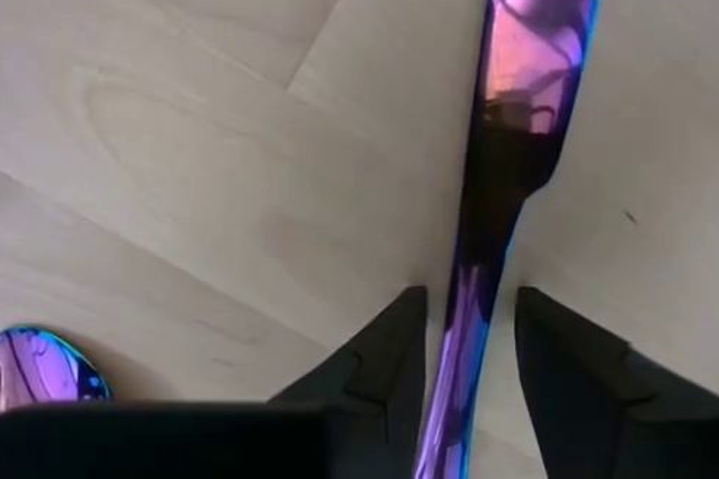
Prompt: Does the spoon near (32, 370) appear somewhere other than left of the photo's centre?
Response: no

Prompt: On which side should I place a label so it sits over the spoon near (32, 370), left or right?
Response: left

